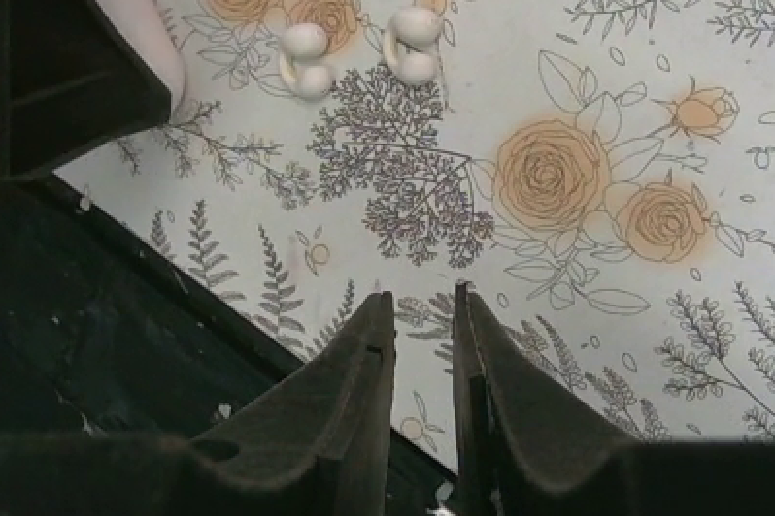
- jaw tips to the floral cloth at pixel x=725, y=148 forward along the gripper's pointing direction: 9.7 cm.
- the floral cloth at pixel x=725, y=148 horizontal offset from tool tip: 9.8 cm right.
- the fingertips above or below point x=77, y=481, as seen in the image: Above.
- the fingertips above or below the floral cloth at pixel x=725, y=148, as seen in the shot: Below.
